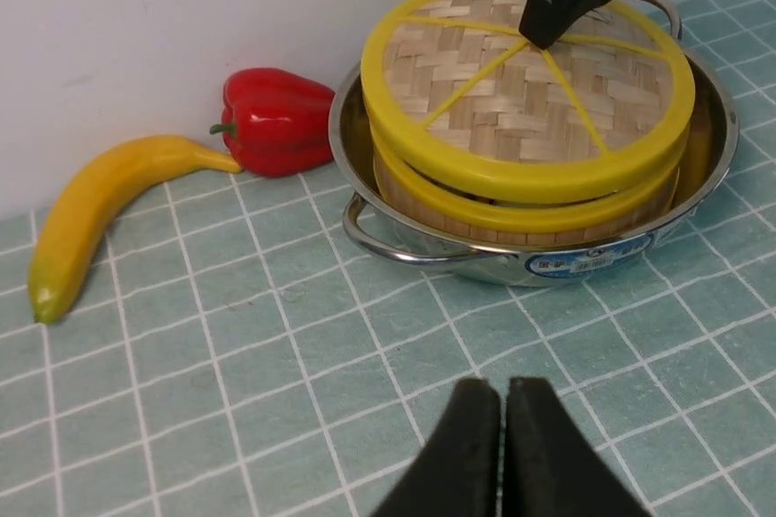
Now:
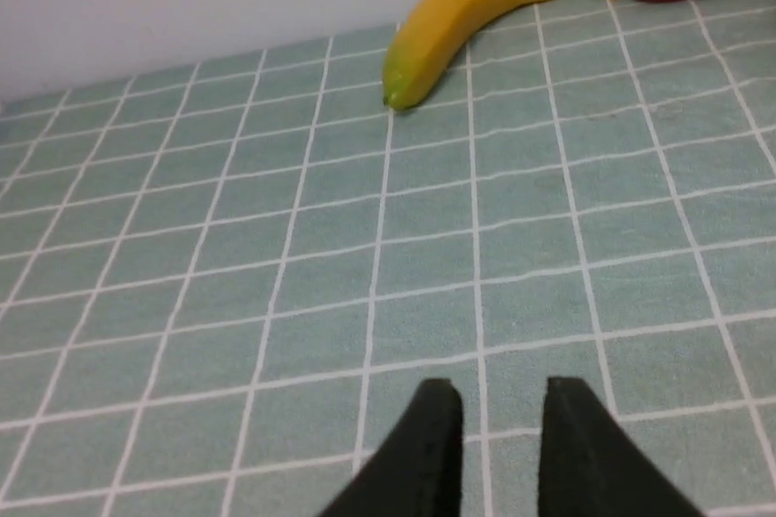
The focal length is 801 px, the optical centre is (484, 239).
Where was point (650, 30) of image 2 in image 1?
[270, 210]
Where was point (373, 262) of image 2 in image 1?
[56, 493]
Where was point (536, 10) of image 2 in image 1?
[167, 189]
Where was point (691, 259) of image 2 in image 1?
[321, 437]
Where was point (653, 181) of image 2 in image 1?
[288, 367]
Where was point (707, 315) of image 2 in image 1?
[337, 485]
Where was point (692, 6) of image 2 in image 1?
[302, 182]
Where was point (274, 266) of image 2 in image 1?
out of view
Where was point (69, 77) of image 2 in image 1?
out of view
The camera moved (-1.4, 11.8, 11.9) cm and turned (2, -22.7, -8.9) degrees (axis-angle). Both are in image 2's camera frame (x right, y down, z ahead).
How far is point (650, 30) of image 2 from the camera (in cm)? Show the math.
Same point in image 1: (270, 210)
Lens distortion: small
Without the rotation = (270, 210) rotated by (-2, 22.7, 8.9) degrees = (596, 231)
Parallax in y = 231 − 30 = 201 px
Pixels from centre = 231 − 239 = -8 px
Depth = (focal length × move down − pixels from centre × move ahead) ÷ parallax = (801 × 11.8 − (-8) × 11.9) ÷ 201 = (9451.8 − (-95.2)) ÷ 201 = 9547 ÷ 201 = 47.5 cm
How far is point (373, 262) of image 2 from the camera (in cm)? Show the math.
Same point in image 1: (56, 493)
Lens distortion: small
Without the rotation = (56, 493) rotated by (-2, 22.7, 8.9) degrees = (374, 452)
Parallax in y = 452 − 262 = 190 px
Pixels from centre = 452 − 239 = 213 px
Depth = (focal length × move down − pixels from centre × move ahead) ÷ parallax = (801 × 11.8 − 213 × 11.9) ÷ 190 = (9451.8 − 2534.7) ÷ 190 = 6917.1 ÷ 190 = 36.4 cm
